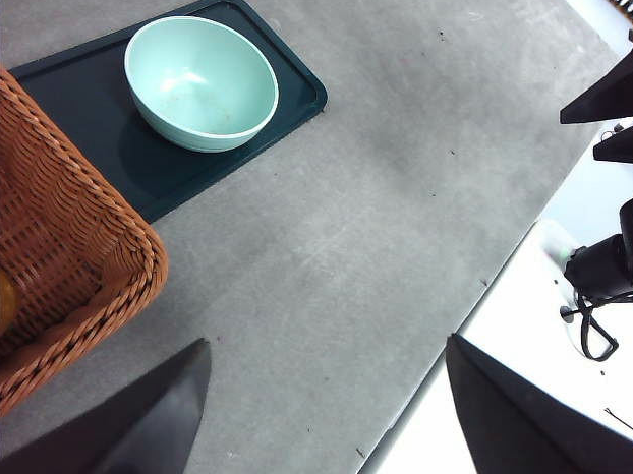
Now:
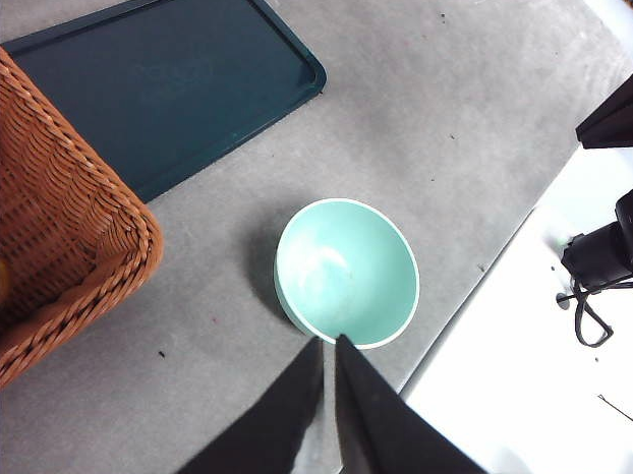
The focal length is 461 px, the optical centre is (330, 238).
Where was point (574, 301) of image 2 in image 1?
[579, 316]
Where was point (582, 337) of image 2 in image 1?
[588, 351]
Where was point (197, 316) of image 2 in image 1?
[202, 335]
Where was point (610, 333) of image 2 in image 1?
[615, 345]
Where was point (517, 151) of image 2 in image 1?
[517, 165]
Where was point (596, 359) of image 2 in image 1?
[602, 372]
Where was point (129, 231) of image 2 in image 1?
[135, 252]
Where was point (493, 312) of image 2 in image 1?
[496, 327]
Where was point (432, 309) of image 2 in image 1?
[435, 324]
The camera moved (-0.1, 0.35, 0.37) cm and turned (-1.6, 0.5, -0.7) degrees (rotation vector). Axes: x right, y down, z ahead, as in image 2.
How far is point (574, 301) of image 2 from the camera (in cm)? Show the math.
In image 1: (579, 316)
Lens distortion: small
Corrected for the turn = (579, 316) rotated by (1.6, -0.5, 0.7) degrees = (572, 305)
Disparity in y = 305 - 301 = 4 px, too small to triangulate
Depth by eye ≈ 51.2 cm
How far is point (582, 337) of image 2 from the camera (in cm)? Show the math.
In image 1: (588, 351)
Lens distortion: small
Corrected for the turn = (588, 351) rotated by (1.6, -0.5, 0.7) degrees = (580, 340)
Disparity in y = 340 - 337 = 3 px, too small to triangulate
Depth by eye ≈ 49.7 cm
